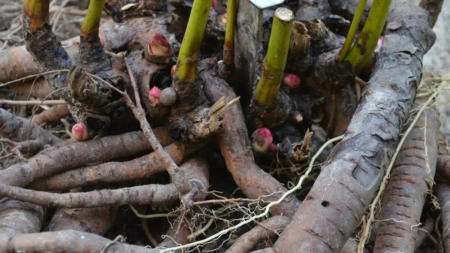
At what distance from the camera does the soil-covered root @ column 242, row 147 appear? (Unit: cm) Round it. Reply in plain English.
Somewhere near 39 centimeters.
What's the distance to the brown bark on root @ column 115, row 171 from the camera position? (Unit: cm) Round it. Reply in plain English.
The brown bark on root @ column 115, row 171 sits about 38 centimeters away.
